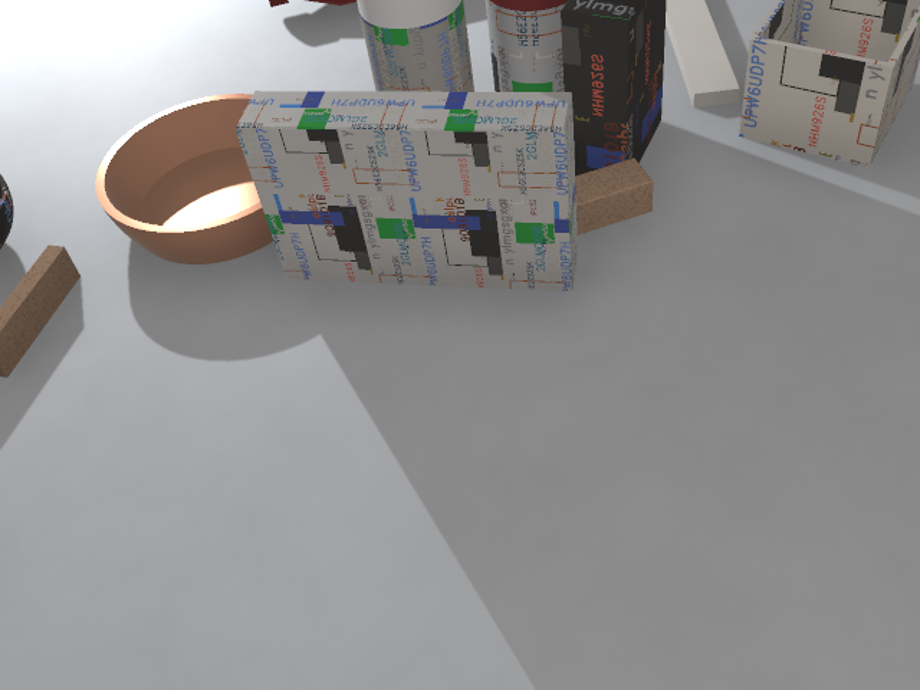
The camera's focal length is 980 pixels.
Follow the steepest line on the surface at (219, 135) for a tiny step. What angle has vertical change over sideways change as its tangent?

69 deg.

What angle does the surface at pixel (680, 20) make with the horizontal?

0 deg.

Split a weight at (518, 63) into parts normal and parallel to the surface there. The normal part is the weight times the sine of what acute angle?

0 deg.

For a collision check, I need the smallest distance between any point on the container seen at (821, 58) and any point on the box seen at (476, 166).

12.8 centimeters.

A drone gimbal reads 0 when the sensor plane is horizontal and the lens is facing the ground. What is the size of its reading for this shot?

42 deg.

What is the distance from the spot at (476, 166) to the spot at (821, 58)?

19.4 centimeters.

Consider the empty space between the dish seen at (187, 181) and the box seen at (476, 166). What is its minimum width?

0.5 centimeters.

